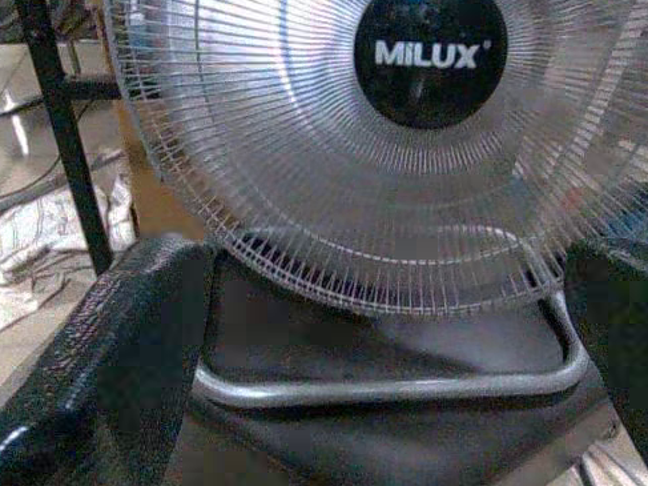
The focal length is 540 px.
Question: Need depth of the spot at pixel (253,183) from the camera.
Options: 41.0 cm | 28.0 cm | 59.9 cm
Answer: 41.0 cm

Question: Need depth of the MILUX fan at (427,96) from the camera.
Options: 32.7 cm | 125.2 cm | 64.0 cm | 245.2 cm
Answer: 32.7 cm

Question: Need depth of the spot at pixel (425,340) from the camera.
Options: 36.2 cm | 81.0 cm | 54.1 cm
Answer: 54.1 cm

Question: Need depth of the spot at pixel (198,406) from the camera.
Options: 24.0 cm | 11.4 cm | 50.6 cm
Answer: 50.6 cm

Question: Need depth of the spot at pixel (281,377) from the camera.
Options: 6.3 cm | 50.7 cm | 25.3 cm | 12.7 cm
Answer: 50.7 cm

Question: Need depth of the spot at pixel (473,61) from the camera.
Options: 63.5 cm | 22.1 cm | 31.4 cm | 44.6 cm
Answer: 31.4 cm

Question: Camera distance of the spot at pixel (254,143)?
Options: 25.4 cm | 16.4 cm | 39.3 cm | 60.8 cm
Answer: 39.3 cm

